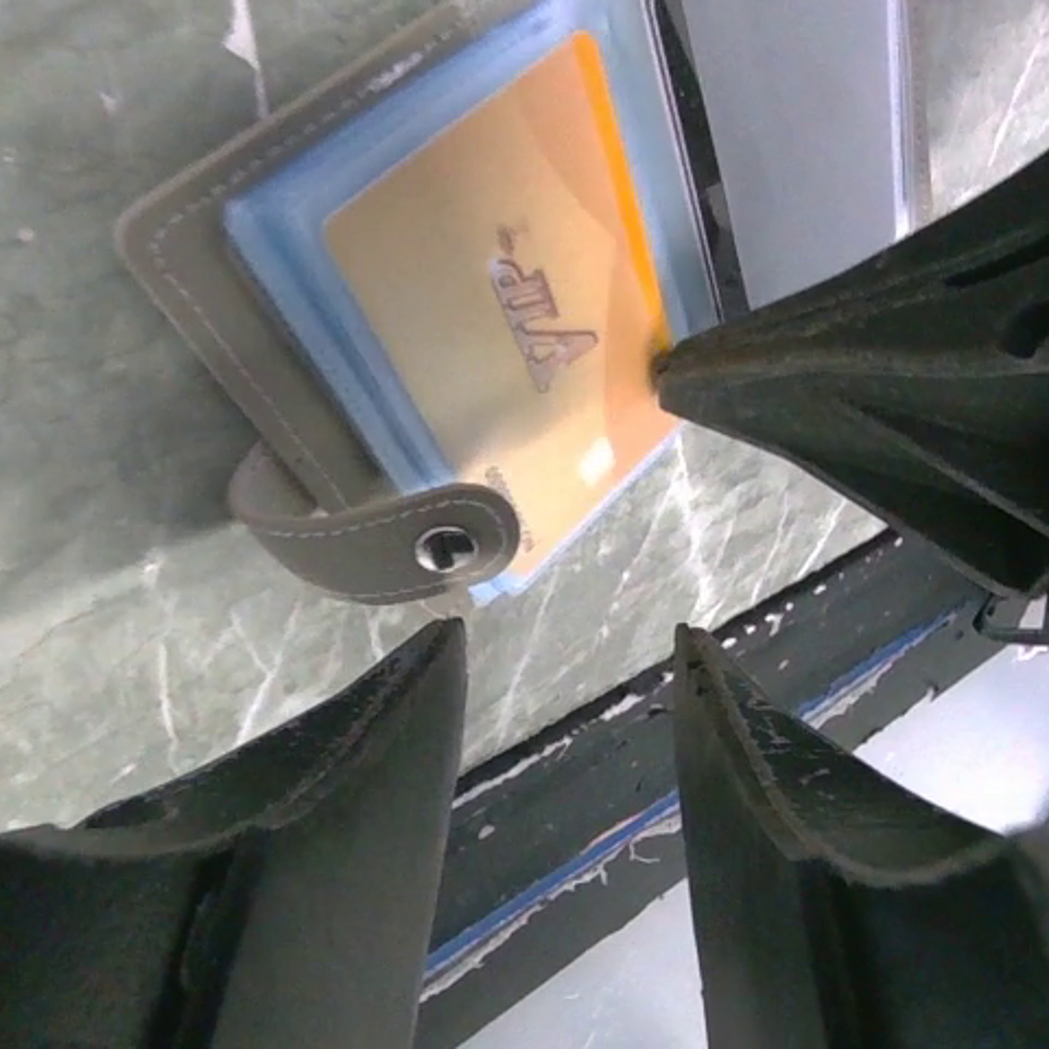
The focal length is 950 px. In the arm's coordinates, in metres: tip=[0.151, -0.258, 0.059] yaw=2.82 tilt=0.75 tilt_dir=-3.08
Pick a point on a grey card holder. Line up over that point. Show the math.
Grey card holder: pixel (385, 547)
Going straight down, the gripper lands at: (403, 502)
Offset right in the picture: about -0.018 m
Offset up in the picture: about 0.014 m (measured parallel to the ground, though from here the point appears below the landing spot)
Picture right, in the arm's axes = (cos(yaw), sin(yaw)) = (cos(2.82), sin(2.82)) = (-0.949, 0.316)
Picture up, in the arm's axes = (-sin(yaw), cos(yaw)) = (-0.316, -0.949)
Move = offset right * picture right + offset up * picture up = -0.018 * (-0.949, 0.316) + 0.014 * (-0.316, -0.949) = (0.013, -0.019) m
Goal = tip + move = (0.151, -0.258) + (0.013, -0.019) = (0.164, -0.277) m
Length of the move = sqrt(0.013^2 + (-0.019)^2) = 0.023 m
Lined up before moving (within 0.02 m)? 0.023 >= 0.02, so no
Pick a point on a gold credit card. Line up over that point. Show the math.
Gold credit card: pixel (488, 241)
Going straight down, the gripper lands at: (403, 502)
Offset right in the picture: about 0.013 m
Offset up in the picture: about 0.051 m
Picture right, in the arm's axes = (cos(yaw), sin(yaw)) = (cos(2.82), sin(2.82)) = (-0.949, 0.316)
Picture up, in the arm's axes = (-sin(yaw), cos(yaw)) = (-0.316, -0.949)
Move = offset right * picture right + offset up * picture up = 0.013 * (-0.949, 0.316) + 0.051 * (-0.316, -0.949) = (-0.028, -0.044) m
Goal = tip + move = (0.151, -0.258) + (-0.028, -0.044) = (0.123, -0.302) m
Length of the move = sqrt((-0.028)^2 + (-0.044)^2) = 0.052 m
Lined up before moving (within 0.02 m)? 0.052 >= 0.02, so no
